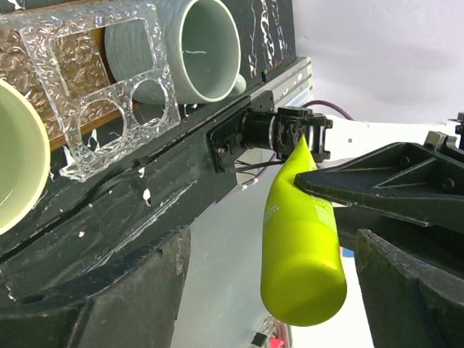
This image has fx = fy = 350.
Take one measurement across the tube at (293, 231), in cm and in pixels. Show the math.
Actual size ≈ 3.1 cm
Endpoints: (262, 237), (336, 225)
Apparent size = sqrt((336 - 262)^2 + (237 - 225)^2) = 75 px
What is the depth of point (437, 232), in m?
0.197
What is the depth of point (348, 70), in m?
0.756
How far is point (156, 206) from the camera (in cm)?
44.5
